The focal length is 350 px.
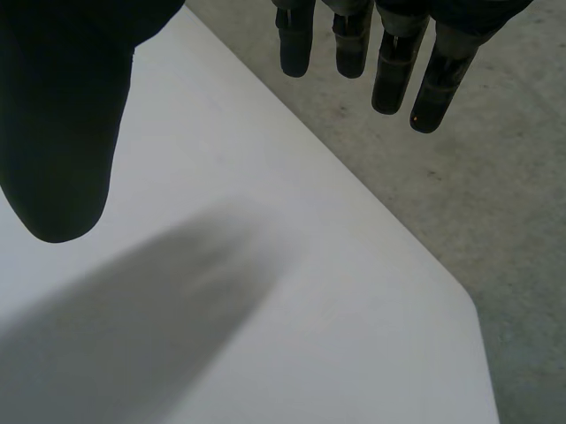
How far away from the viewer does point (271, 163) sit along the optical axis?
1.532 feet

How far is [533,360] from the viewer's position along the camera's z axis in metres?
0.676

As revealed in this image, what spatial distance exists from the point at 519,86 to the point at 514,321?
437mm

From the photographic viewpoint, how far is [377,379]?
0.318m

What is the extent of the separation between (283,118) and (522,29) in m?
0.395

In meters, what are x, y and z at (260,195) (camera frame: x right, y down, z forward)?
(-0.022, -0.015, 0.393)

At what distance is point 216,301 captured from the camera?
0.254 metres

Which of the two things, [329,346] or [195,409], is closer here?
[195,409]

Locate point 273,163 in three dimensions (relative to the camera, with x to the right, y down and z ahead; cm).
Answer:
(-0.8, -6.1, 47.1)

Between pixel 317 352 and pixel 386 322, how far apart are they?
0.139 m

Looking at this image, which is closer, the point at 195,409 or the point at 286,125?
the point at 195,409

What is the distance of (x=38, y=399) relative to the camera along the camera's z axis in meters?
0.154

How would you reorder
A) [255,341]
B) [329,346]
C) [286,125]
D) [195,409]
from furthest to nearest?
[286,125], [329,346], [255,341], [195,409]

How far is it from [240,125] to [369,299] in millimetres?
281

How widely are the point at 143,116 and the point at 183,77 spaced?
149mm

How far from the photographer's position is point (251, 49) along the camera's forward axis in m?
0.698

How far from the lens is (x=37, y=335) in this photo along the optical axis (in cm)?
17.0

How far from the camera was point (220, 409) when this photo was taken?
0.204m

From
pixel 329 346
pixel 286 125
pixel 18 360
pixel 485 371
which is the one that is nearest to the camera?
pixel 18 360

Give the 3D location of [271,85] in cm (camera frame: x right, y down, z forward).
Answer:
(-1.6, -25.1, 70.3)

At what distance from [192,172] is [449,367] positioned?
0.388 meters

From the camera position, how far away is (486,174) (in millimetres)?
608

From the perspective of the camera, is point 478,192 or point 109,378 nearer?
point 109,378
